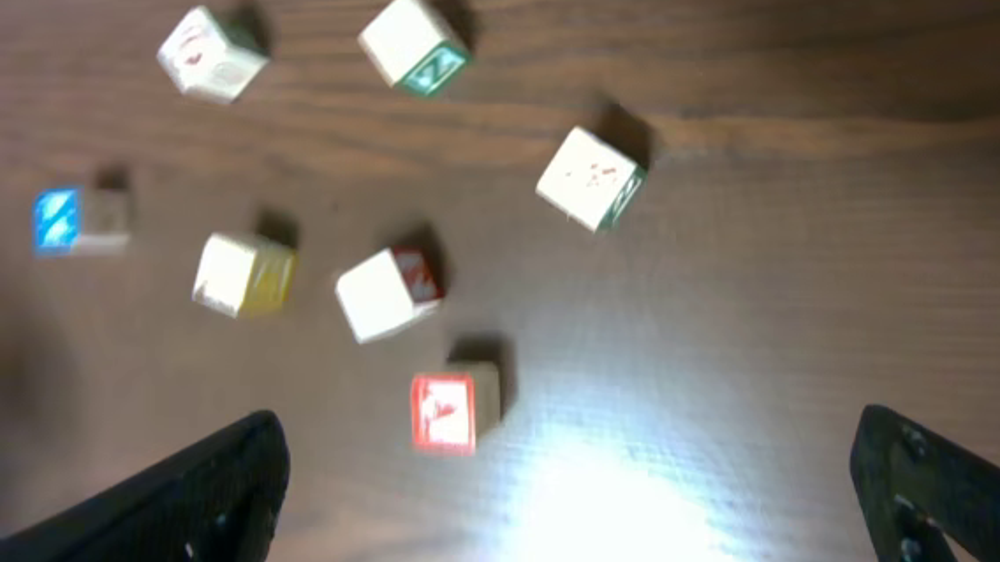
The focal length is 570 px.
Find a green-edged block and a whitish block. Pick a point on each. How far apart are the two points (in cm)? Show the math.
Green-edged block: pixel (435, 69), depth ~ 26.4 cm
Whitish block: pixel (213, 60), depth ~ 27.9 cm
Offset across the image ~ 11.4 cm
Depth offset = 27.9 - 26.4 = 1.5 cm
Distance = sqrt(offset across the image**2 + depth offset**2) = sqrt(11.4**2 + 1.5**2) = 11.5 cm
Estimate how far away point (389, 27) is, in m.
0.252
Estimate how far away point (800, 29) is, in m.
0.233
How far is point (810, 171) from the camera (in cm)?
23.3
